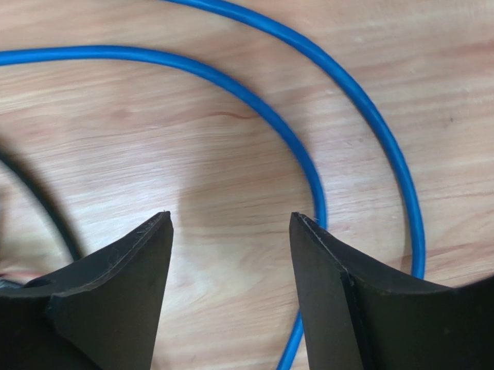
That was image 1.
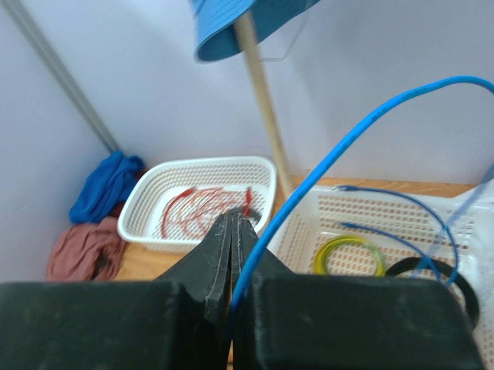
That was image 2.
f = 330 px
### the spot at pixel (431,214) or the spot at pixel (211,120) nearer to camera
The spot at pixel (431,214), by the look of it.

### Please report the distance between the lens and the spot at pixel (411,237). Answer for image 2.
23.7in, roughly.

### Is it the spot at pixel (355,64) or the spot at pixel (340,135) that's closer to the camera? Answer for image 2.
The spot at pixel (355,64) is closer to the camera.

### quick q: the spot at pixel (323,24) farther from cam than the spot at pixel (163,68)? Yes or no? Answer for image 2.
no

